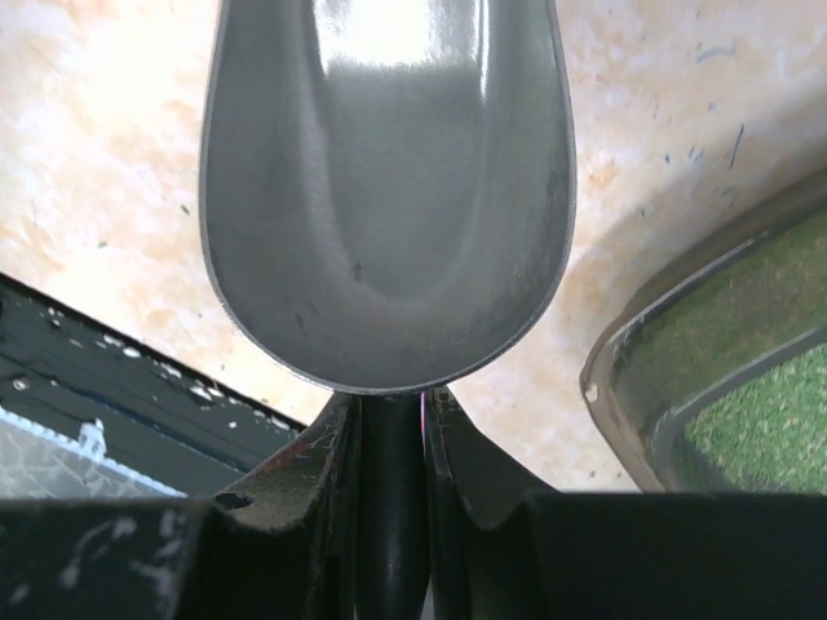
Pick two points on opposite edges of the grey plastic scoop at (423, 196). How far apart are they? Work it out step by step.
True size ~ 8.2 cm
Edges: (202, 196), (573, 196)
Apparent size = 573 - 202 = 371 px
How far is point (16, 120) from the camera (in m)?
0.35
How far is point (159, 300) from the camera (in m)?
0.40
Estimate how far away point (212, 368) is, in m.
0.43
